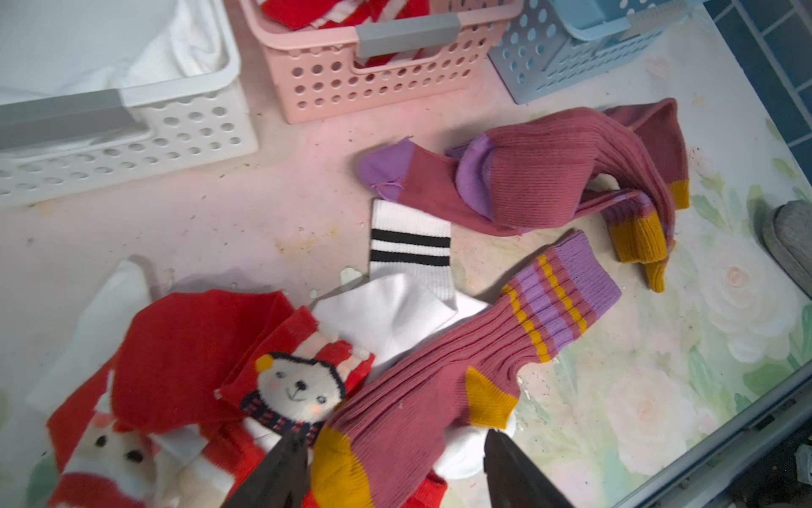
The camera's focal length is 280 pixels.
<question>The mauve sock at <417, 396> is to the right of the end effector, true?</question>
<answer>Yes</answer>
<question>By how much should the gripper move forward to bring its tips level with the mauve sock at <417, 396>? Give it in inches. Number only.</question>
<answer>3</answer>
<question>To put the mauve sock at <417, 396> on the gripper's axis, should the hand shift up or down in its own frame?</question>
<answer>down</answer>
